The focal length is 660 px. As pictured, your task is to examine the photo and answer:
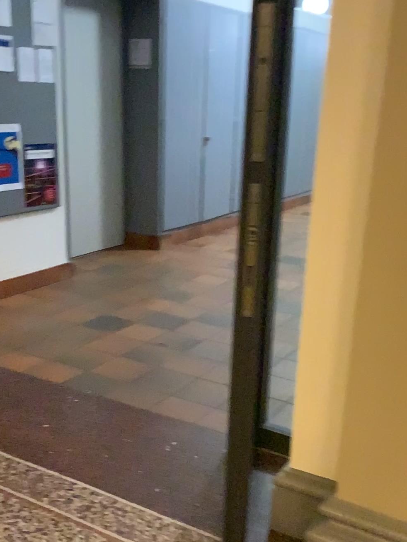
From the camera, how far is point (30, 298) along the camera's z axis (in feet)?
14.8

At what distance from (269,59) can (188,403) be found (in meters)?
1.82

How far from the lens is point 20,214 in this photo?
468cm

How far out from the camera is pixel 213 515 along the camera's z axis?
2233 mm

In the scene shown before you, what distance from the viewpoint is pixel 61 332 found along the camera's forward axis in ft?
12.8

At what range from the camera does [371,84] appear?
1745 mm

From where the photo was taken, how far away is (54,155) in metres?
4.84

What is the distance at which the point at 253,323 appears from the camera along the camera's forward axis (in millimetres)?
2525

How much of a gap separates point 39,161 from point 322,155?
128 inches

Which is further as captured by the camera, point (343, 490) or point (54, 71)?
point (54, 71)

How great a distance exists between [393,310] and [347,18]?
0.79 metres

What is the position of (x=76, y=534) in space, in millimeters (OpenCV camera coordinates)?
(-411, 855, 2134)

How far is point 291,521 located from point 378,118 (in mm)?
1254

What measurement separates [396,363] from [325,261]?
1.19 feet

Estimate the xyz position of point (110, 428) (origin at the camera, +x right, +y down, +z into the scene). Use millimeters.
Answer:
(-394, 673, 2812)

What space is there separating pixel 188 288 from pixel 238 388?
7.30 feet

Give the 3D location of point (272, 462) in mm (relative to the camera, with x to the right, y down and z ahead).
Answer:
(273, 760, 2576)

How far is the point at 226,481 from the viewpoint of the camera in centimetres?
235

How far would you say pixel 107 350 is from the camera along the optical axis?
366cm
